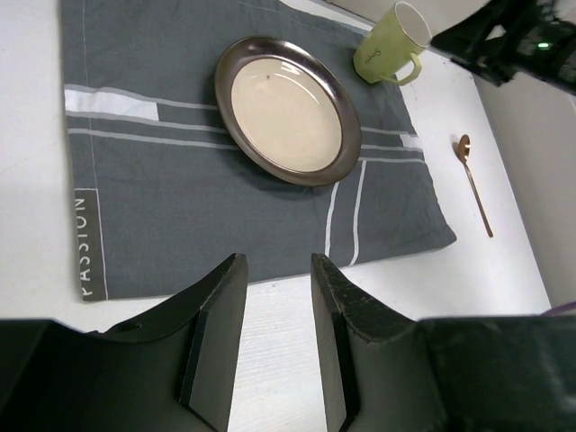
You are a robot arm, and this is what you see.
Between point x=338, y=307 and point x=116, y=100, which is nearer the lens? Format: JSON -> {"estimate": "point x=338, y=307"}
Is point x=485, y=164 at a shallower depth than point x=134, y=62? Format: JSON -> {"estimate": false}
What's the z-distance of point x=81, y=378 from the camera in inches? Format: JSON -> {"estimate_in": 1.6}
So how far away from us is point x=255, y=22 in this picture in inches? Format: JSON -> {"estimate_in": 19.6}
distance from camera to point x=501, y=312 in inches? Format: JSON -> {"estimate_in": 24.6}
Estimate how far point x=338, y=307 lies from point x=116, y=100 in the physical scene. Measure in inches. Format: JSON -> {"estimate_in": 14.5}
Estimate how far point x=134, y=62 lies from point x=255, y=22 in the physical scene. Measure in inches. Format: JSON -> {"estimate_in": 7.8}
